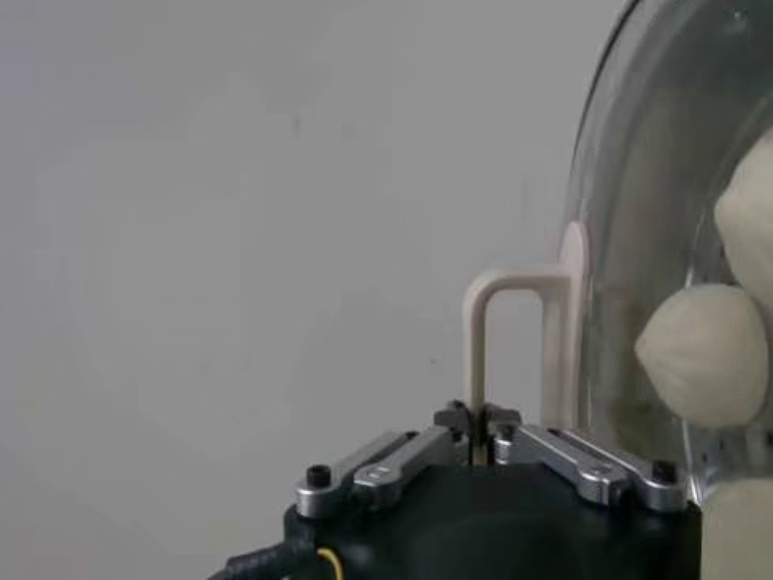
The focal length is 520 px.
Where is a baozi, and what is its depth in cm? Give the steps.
Location: (702, 344)
Edge pixels: (677, 293), (742, 423)
Apparent size = sqrt((742 - 677)^2 + (423 - 293)^2) = 145 px
Actual size: about 7.2 cm
Depth = focal length * actual size / apparent size = 520 * 7.2 / 145 = 25.8 cm
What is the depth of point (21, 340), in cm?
51.7
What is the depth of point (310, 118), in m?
0.488
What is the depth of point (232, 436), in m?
0.528
